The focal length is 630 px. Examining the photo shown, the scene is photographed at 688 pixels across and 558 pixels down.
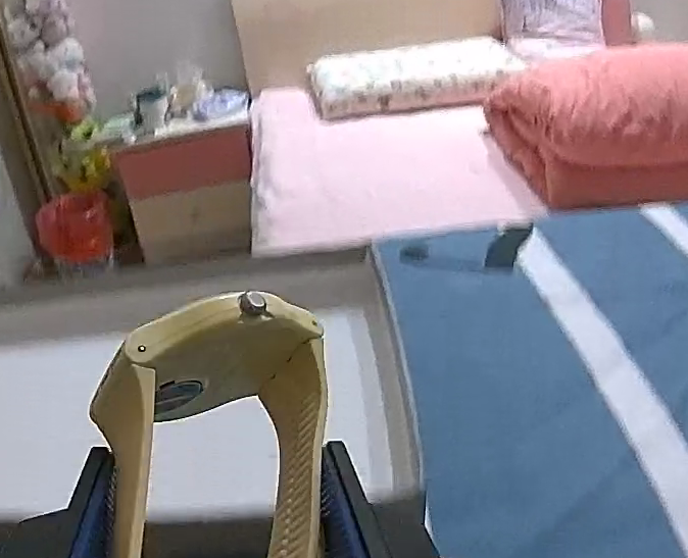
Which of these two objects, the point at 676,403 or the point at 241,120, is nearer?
the point at 676,403

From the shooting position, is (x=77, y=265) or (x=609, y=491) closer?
(x=609, y=491)

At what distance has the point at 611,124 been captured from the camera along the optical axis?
107.8 cm

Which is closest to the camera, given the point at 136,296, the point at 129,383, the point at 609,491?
the point at 129,383

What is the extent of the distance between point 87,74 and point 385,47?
1040 mm

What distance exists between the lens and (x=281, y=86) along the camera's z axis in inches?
84.06

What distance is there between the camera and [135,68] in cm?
211.2

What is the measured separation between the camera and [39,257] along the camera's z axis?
2.16 m

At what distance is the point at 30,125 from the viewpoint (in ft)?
6.78

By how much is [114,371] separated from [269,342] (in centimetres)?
3.1

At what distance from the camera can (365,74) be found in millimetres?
1861

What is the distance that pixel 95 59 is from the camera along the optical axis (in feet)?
6.80

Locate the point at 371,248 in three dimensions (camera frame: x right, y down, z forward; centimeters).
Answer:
(1.7, -1.9, 39.2)

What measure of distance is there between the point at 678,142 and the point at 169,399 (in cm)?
120.8

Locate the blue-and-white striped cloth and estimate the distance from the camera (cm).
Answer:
(680, 459), 25.3 cm

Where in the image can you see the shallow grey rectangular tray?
(384,376)

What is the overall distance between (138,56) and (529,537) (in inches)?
87.49

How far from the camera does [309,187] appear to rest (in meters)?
1.40

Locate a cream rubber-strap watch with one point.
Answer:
(210, 459)

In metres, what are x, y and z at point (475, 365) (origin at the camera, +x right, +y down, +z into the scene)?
(0.071, 0.045, 0.332)
